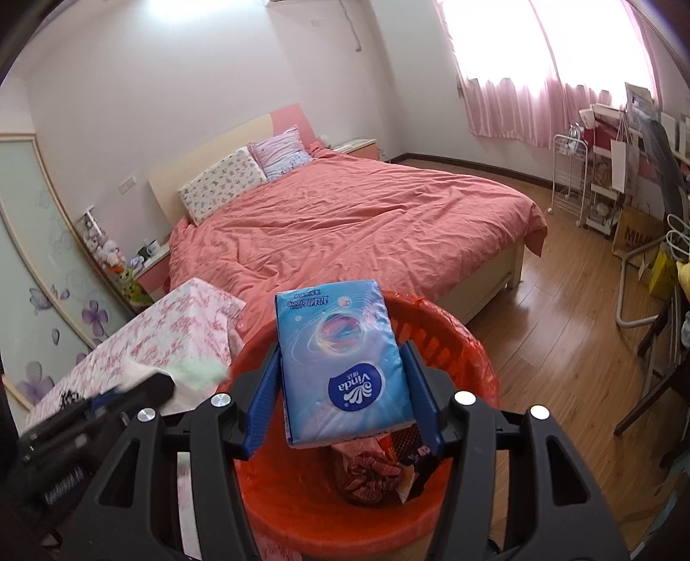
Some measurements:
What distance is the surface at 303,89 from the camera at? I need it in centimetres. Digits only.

197.5

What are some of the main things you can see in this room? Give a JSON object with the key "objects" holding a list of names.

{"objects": ["bed", "pillows", "nightstands", "curtains", "wire rack", "red bin", "blue tissue pack", "cardboard box", "wardrobe"]}

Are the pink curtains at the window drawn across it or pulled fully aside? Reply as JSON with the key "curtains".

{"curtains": "drawn across"}

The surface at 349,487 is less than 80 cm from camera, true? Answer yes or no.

Yes

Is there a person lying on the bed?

No, nobody is lying on the bed.

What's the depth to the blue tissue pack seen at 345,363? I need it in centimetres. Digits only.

10.2

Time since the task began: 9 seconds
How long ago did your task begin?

9 seconds ago

